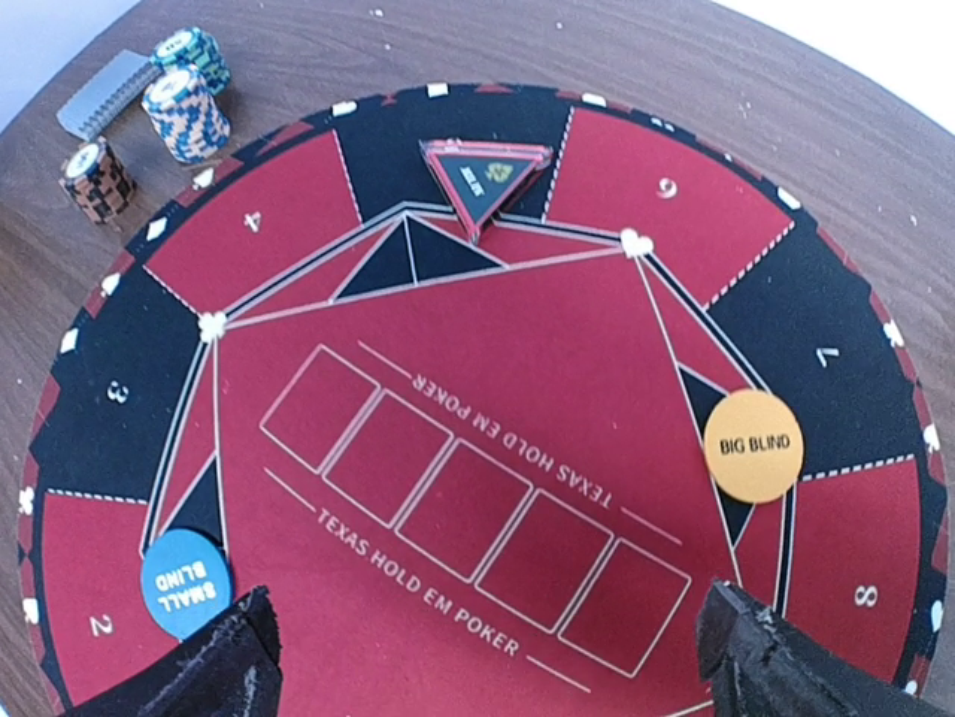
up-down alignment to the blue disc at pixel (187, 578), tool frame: down by 7 centimeters
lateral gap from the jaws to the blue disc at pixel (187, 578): left by 13 centimeters
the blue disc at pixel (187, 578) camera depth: 17 centimeters
